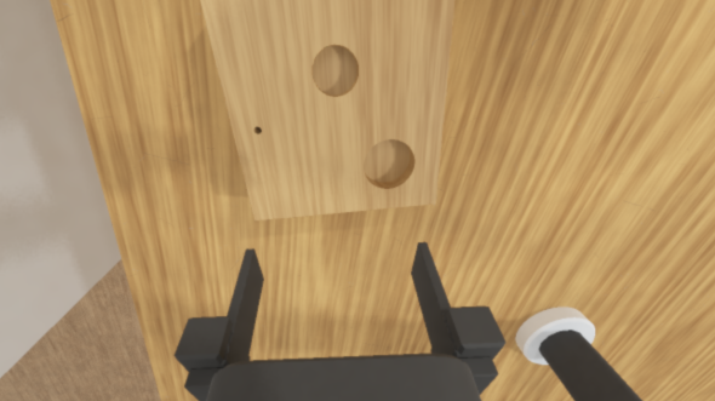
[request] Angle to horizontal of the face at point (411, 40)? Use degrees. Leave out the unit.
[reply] 0
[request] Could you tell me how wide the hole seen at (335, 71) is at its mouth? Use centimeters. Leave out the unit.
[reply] 3.1
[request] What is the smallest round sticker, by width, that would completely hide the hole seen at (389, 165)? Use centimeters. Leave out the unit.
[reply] 3.9
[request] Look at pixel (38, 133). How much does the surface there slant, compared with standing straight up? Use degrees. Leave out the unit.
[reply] 0
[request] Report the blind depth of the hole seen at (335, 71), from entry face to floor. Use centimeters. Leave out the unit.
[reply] 1.2
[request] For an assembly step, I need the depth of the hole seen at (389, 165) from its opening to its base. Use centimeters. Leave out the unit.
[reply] 1.4
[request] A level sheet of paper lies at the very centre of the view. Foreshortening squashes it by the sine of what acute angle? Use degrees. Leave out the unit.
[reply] 63
